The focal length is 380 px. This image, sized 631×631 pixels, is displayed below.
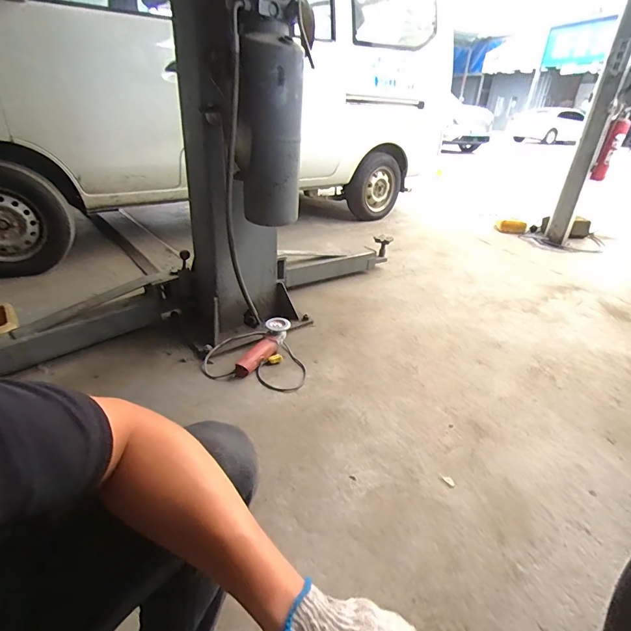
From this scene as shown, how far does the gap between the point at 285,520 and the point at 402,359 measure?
0.729 m

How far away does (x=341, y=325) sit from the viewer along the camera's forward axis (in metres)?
1.586

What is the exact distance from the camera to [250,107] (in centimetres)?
101.9

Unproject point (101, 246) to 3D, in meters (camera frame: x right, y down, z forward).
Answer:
(-1.149, -0.369, 2.065)

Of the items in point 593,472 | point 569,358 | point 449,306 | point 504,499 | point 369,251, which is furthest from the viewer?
point 369,251

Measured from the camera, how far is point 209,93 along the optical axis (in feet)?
3.476

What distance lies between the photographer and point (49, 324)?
1.281m

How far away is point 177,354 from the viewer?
1.359 m

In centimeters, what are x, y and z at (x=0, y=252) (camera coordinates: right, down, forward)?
(-145.2, -29.3, 177.3)

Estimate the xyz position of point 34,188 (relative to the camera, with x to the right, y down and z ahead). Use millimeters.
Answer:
(-1239, -562, 1696)

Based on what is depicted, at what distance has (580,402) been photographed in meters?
1.261

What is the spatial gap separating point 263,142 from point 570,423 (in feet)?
4.046

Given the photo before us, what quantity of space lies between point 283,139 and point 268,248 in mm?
424

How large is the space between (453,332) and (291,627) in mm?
1483

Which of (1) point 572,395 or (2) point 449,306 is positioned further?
(2) point 449,306

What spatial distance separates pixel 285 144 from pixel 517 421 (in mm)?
1071

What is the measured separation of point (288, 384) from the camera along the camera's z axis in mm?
1244

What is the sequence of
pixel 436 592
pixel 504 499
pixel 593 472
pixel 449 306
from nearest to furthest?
pixel 436 592 < pixel 504 499 < pixel 593 472 < pixel 449 306

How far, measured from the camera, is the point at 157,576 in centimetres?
40.0

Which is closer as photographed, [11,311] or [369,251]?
[11,311]

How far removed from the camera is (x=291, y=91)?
1044 mm

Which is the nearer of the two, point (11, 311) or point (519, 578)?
point (519, 578)

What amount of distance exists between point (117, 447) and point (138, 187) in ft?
6.549
